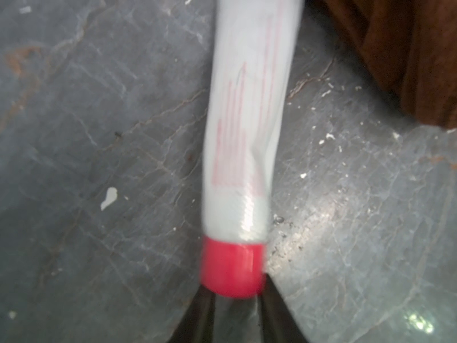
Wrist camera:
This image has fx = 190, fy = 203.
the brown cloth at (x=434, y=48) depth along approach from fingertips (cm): 2.5
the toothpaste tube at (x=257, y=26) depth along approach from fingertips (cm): 4.4
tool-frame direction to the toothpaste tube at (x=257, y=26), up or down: up
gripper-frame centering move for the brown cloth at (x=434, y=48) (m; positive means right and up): 0.077, 0.095
